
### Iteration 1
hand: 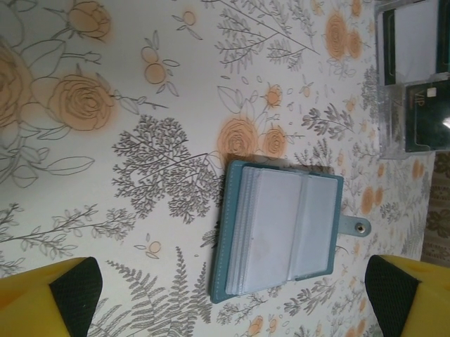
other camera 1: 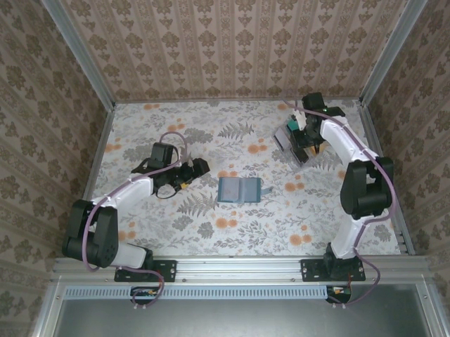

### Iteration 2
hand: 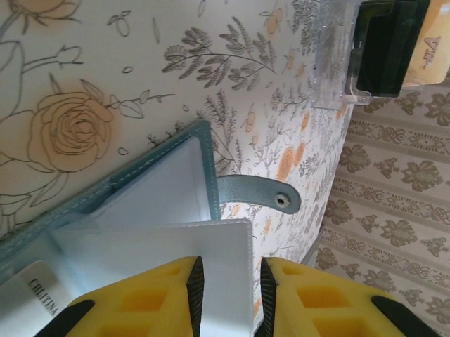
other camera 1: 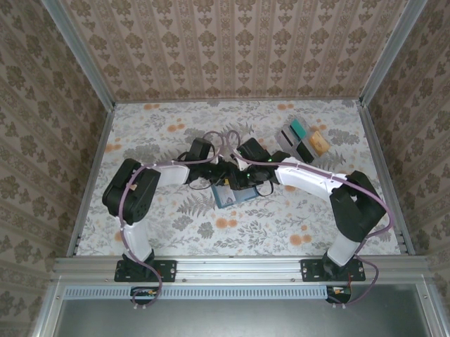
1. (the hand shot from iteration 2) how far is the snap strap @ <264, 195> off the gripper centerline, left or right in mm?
The off-center distance of the snap strap @ <264, 195> from the gripper centerline is 20mm right.
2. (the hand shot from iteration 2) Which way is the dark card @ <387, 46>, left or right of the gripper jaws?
Relative to my fingers, the dark card @ <387, 46> is on my right.
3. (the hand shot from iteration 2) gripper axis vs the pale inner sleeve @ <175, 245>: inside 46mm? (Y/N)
Y.
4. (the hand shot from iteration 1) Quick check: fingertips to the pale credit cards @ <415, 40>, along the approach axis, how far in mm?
Along the tool axis, the pale credit cards @ <415, 40> sit beyond the tool tip by 295mm.
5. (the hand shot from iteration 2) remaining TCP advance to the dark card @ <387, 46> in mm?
Looking down the gripper's axis, the fingertips are behind the dark card @ <387, 46> by 210mm.
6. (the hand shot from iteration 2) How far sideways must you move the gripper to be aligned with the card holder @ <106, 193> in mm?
Laterally, the card holder @ <106, 193> lies away from the gripper tips by 47mm left.
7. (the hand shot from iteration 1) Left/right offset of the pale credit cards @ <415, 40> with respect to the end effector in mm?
Measured left/right from the fingertips, the pale credit cards @ <415, 40> sit 225mm right.
